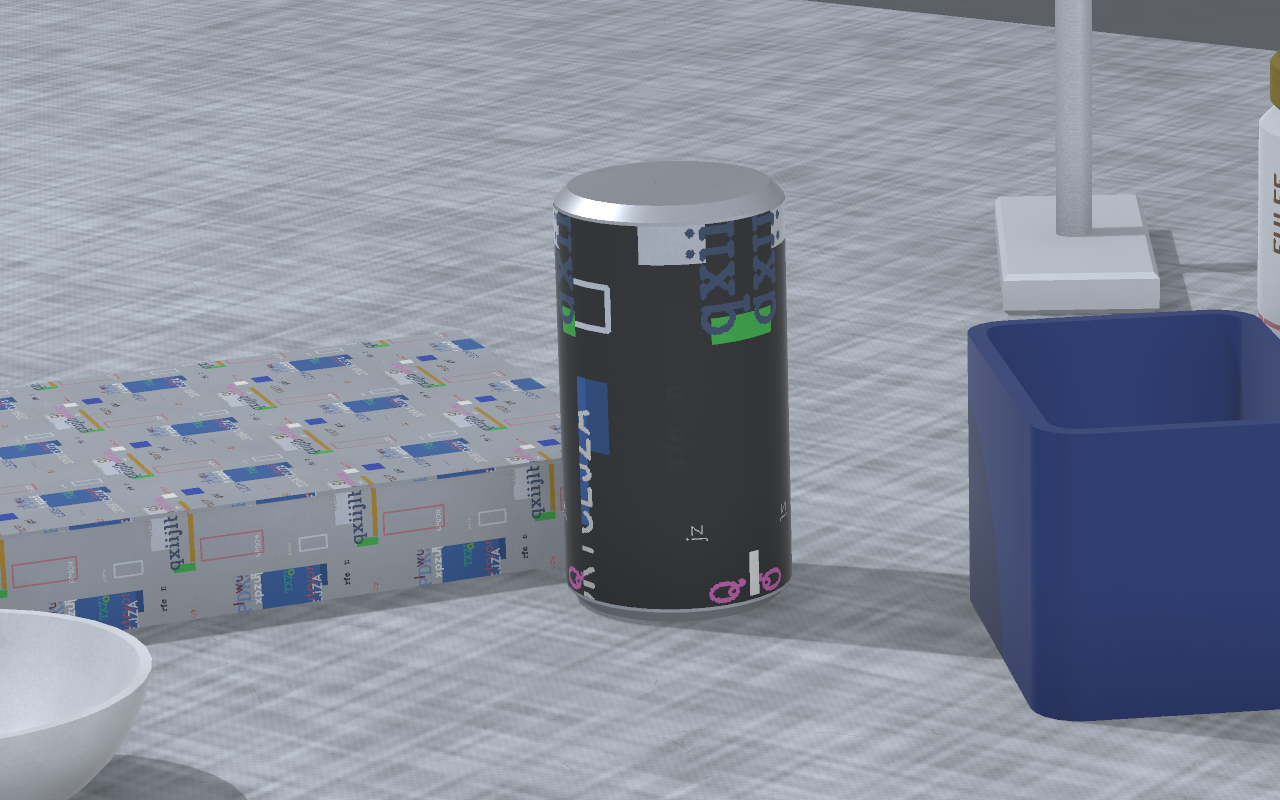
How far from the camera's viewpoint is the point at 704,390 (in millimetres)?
1260

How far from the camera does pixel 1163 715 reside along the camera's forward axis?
1.19 metres

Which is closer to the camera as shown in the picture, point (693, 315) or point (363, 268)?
point (693, 315)

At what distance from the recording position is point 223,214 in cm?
180.0

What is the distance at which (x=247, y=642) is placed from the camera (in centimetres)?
127.5

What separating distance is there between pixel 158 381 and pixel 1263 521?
404 mm

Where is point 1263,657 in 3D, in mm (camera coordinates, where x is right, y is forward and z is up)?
(166, 1191, -68)

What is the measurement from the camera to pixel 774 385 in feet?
4.19

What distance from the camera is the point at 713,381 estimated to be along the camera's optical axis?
126.0 centimetres

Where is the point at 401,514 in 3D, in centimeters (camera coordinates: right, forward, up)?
(-7.0, 131.3, -3.4)

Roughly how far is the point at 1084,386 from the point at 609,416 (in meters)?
0.14

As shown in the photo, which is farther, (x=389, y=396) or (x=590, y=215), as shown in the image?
(x=389, y=396)

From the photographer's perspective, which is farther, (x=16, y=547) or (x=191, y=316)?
(x=191, y=316)

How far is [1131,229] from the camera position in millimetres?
1666

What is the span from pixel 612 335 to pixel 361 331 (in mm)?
365

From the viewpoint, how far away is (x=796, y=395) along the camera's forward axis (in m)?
1.51

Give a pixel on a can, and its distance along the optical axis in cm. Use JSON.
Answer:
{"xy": [673, 389], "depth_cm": 125.9}

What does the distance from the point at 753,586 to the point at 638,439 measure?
56 mm
